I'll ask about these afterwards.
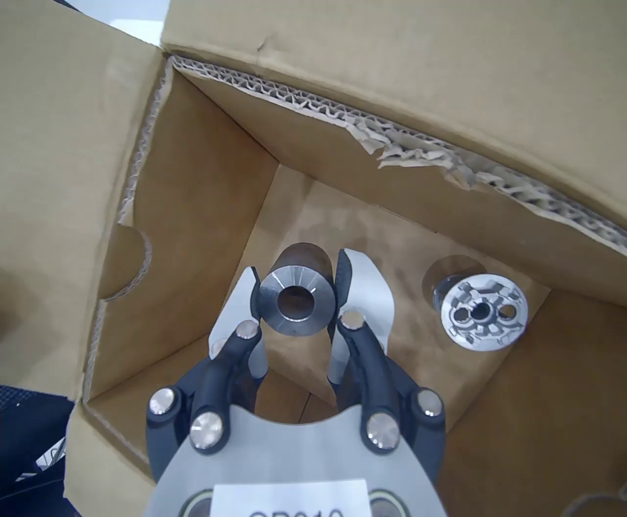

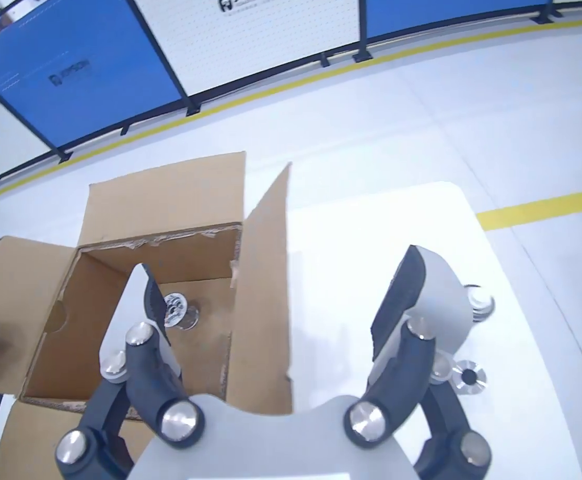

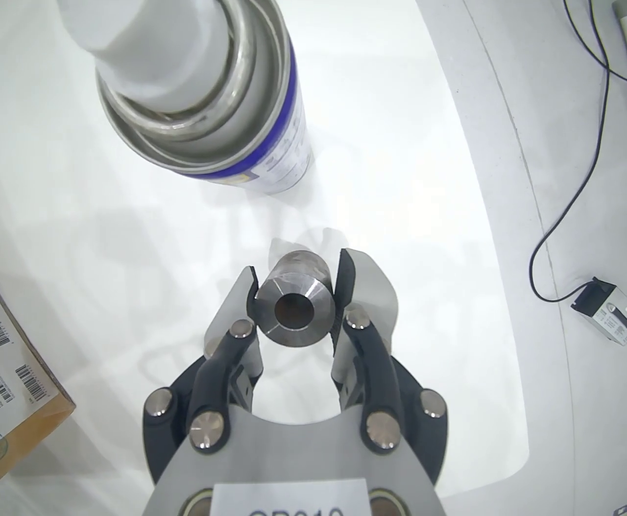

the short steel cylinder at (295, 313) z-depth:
10.3 cm
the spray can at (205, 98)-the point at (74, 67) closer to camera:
The spray can at (205, 98)
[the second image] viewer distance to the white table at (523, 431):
28.2 cm
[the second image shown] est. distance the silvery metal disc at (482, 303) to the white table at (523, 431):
17.4 cm
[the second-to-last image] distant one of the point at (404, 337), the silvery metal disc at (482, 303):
The silvery metal disc at (482, 303)
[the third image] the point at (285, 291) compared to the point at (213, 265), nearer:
The point at (285, 291)
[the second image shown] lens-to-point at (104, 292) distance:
43.8 cm
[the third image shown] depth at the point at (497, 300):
15.1 cm
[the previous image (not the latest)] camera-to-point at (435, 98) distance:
156.9 cm
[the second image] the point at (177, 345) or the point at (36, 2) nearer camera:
The point at (177, 345)
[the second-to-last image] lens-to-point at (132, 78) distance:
189.6 cm
